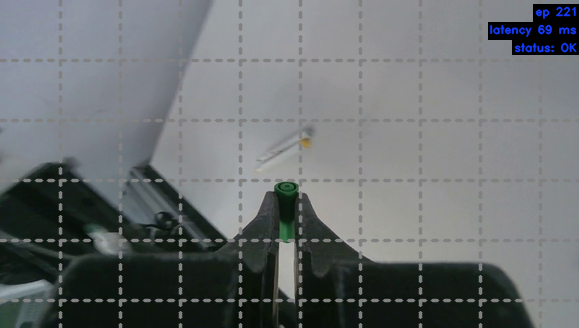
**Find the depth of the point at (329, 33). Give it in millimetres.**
459 mm

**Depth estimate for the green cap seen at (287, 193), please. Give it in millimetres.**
136 mm

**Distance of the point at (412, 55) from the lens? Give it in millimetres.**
375 mm

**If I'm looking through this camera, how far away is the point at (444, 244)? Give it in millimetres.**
321 mm

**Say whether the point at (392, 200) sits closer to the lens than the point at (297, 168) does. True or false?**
true

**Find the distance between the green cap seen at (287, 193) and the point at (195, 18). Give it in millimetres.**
701 mm

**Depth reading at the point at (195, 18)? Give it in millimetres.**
694 mm

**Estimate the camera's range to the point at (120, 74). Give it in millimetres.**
645 mm

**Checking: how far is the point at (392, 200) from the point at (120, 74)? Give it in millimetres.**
626 mm

